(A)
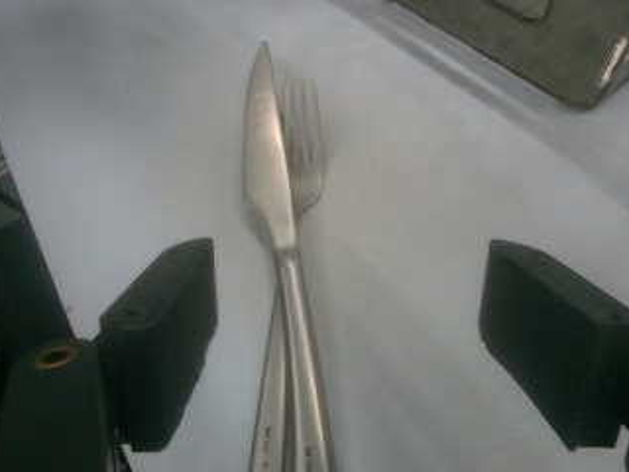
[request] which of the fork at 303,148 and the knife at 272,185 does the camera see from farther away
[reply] the fork
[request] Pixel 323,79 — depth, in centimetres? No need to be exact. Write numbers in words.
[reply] twenty-four centimetres
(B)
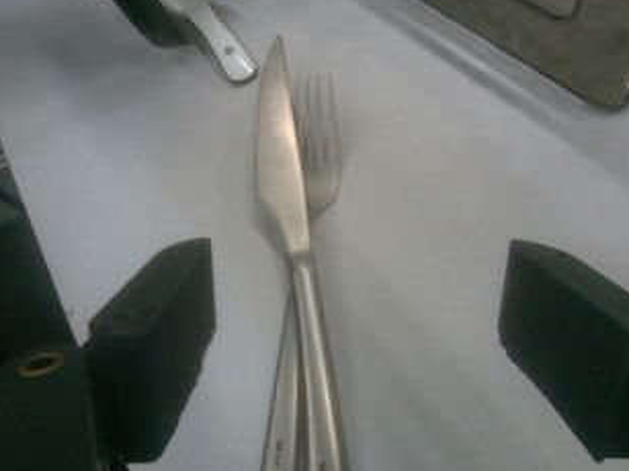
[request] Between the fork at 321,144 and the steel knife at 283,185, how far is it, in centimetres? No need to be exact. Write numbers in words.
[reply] four centimetres
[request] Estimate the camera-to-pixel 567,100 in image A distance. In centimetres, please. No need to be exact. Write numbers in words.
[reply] twenty centimetres
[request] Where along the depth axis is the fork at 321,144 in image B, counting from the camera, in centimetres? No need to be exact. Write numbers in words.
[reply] twenty-two centimetres
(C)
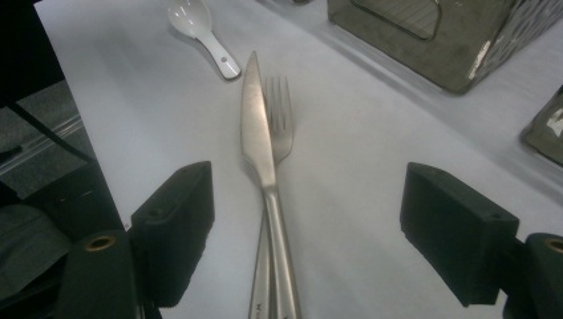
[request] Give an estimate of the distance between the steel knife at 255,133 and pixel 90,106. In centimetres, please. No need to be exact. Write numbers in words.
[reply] eighteen centimetres
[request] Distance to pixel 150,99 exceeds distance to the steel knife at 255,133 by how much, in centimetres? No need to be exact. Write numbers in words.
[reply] six centimetres
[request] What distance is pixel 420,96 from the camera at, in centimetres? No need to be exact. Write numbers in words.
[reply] twenty-two centimetres
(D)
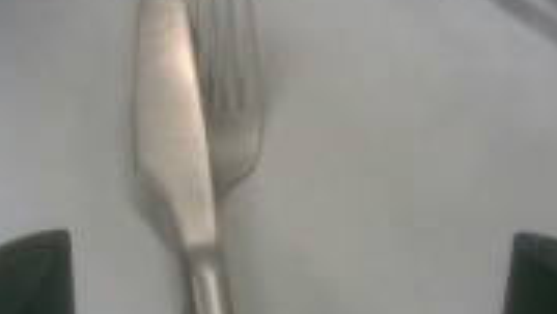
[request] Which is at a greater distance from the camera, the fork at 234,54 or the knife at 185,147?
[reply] the fork
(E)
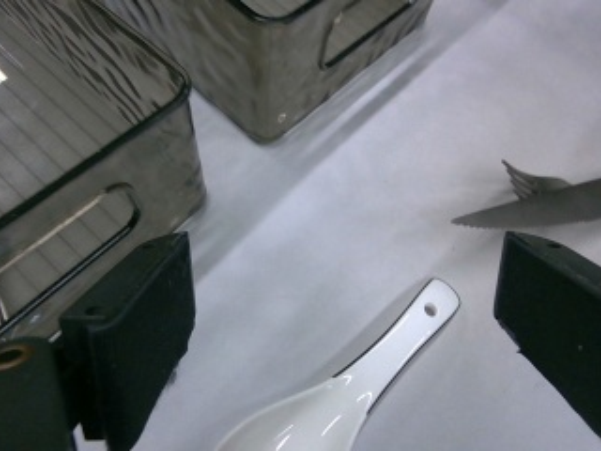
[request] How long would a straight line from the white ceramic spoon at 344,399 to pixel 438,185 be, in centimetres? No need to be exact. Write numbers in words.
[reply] twelve centimetres
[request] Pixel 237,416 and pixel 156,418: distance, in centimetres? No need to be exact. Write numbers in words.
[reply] three centimetres
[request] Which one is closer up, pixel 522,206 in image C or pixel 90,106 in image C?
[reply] pixel 522,206 in image C
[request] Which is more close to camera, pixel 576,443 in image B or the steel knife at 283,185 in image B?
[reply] pixel 576,443 in image B
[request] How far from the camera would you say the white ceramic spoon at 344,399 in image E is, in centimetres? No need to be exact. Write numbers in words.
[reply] sixteen centimetres
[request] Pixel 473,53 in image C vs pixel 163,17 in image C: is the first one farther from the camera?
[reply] no
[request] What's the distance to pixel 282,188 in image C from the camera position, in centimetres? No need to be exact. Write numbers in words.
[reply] twenty centimetres
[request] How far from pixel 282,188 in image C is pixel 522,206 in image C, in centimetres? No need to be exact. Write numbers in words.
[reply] fourteen centimetres
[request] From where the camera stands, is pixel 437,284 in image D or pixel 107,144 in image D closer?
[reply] pixel 437,284 in image D
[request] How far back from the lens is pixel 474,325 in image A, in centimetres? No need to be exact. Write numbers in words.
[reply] sixteen centimetres
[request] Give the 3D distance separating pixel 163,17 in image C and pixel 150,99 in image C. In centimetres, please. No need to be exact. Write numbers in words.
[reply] thirteen centimetres
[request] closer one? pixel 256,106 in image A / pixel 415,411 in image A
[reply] pixel 415,411 in image A
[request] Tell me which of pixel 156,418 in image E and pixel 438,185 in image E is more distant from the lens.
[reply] pixel 438,185 in image E
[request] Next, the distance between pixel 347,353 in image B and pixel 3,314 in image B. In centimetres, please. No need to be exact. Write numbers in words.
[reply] twenty-three centimetres
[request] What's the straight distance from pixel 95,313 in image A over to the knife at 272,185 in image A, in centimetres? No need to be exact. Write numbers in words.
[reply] ten centimetres
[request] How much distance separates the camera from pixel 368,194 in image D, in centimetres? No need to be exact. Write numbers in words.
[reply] nineteen centimetres
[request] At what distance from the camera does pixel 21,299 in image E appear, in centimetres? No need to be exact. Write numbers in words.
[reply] seventeen centimetres
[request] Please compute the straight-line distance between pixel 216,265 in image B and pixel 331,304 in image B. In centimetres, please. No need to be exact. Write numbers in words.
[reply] five centimetres
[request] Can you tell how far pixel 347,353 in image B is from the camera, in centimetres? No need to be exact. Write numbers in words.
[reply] seventeen centimetres
